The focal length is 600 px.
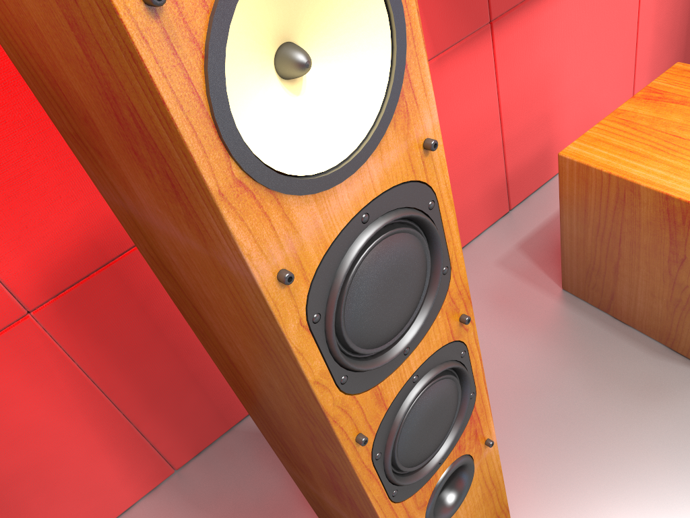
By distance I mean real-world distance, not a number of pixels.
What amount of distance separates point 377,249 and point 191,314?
0.24m

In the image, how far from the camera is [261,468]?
1.18 m

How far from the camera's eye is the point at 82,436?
1.05 metres

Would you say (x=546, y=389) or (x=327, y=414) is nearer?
(x=327, y=414)

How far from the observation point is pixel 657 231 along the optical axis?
99 centimetres

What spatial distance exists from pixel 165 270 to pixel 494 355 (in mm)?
845

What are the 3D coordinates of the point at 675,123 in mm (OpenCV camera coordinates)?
(579, -237, 1046)

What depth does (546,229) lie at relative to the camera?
1.45m

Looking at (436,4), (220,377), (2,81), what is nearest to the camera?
(2,81)

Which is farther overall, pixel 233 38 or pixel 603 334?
pixel 603 334

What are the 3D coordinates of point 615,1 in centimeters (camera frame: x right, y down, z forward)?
(64, -61, 141)

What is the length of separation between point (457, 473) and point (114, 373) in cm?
61

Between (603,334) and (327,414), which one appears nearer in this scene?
(327,414)

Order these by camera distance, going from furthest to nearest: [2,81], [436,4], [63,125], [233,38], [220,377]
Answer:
1. [220,377]
2. [436,4]
3. [2,81]
4. [63,125]
5. [233,38]

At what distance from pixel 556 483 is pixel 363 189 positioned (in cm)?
80

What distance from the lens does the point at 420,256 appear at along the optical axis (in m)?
0.51

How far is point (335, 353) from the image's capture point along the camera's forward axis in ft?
1.56

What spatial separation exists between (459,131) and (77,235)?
31.3 inches

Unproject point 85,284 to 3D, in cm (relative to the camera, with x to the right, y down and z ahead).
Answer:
(-41, 4, 94)

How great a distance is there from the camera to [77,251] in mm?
903

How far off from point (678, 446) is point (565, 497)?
0.21 metres

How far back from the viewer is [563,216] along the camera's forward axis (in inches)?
45.7

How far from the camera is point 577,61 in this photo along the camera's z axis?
4.69 feet
